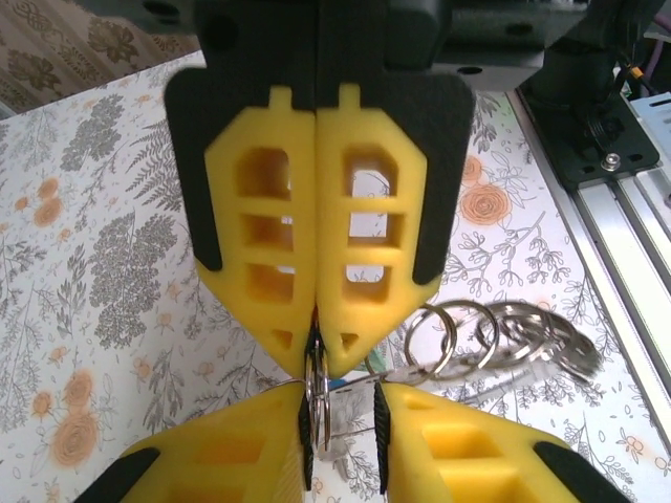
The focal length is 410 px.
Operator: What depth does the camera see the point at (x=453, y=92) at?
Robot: Roughly 6.4 cm from the viewpoint.
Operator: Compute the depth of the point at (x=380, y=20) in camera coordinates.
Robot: About 6.1 cm.
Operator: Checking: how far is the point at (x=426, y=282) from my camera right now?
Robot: I'd estimate 8.1 cm.
